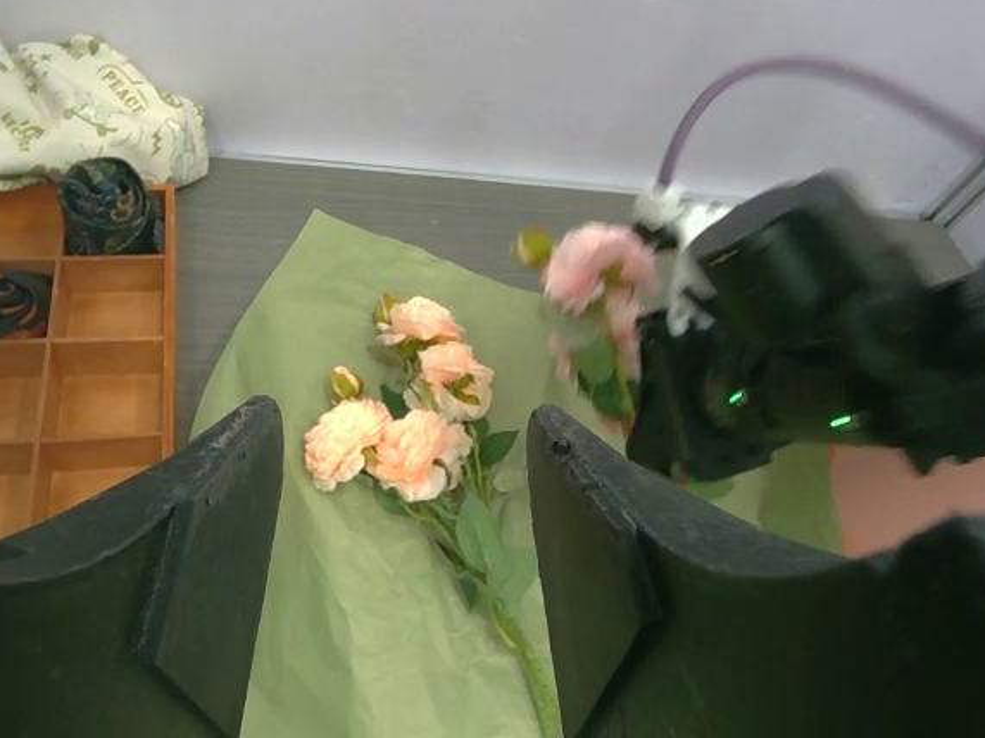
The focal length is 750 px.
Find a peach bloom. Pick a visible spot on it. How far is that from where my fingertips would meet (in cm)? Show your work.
Where the fingertips would meet: pixel (401, 418), depth ≈ 14.9 cm
Peach bloom: pixel (421, 323), depth ≈ 60.3 cm
Forward = object depth - fingertip depth = 60.3 - 14.9 = 45.4 cm
Right of the fingertips ≈ 0.9 cm
Down from the fingertips ≈ -2.3 cm
Distance = √(forward² + right² + down²) = √(45.4² + 0.9² + (-2.3)²) = 45.5 cm
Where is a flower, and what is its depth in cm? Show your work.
Location: (351, 426)
Edges: (312, 473), (381, 403)
Span in pixels = √((381 - 312)² + (473 - 403)²) = 98 px
Actual span ≈ 7.2 cm
Distance = focal length × actual span / span in pixels = 750 × 7.2 / 98 = 55.1 cm
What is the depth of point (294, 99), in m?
0.755
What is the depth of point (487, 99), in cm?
77.6
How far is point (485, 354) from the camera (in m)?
0.676
